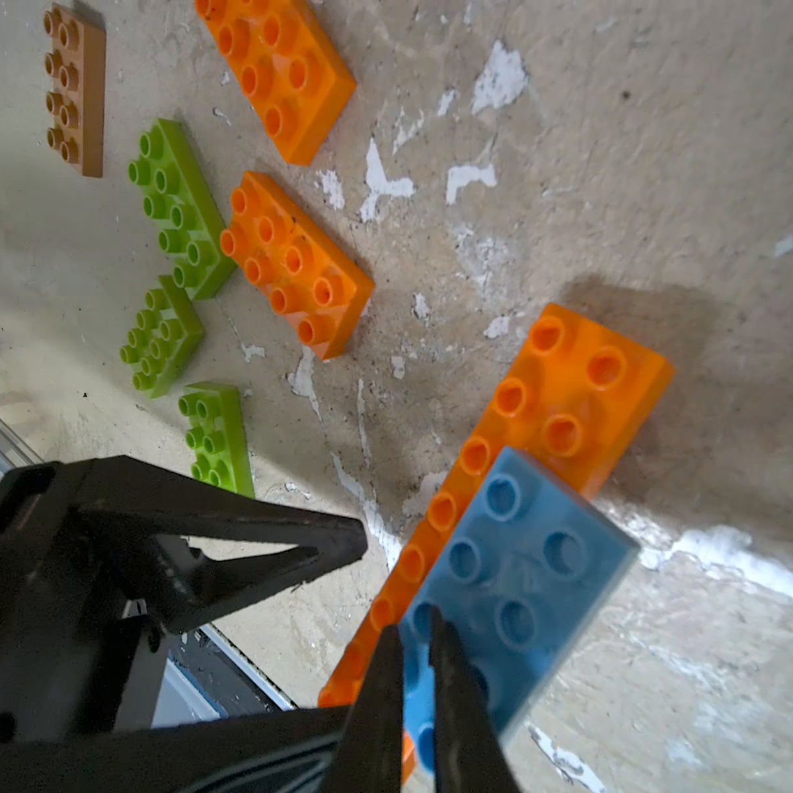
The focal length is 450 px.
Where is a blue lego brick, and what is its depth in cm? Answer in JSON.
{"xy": [536, 557], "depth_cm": 8.7}
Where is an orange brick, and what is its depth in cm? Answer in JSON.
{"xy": [316, 287], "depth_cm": 14.8}
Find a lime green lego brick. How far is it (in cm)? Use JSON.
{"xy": [180, 207], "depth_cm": 18.0}
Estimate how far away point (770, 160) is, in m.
0.089
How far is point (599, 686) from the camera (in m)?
0.138
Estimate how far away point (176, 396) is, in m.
0.248
